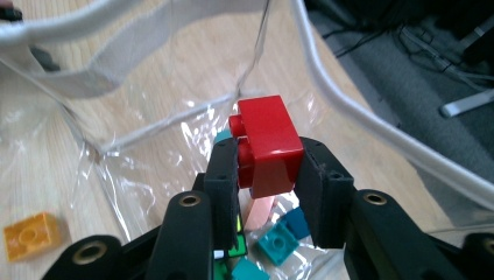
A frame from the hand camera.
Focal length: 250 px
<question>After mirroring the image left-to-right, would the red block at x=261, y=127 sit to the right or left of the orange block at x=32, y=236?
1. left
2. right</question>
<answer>1.</answer>
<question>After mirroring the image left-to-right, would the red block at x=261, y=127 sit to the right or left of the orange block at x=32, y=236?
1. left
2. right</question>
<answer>1.</answer>
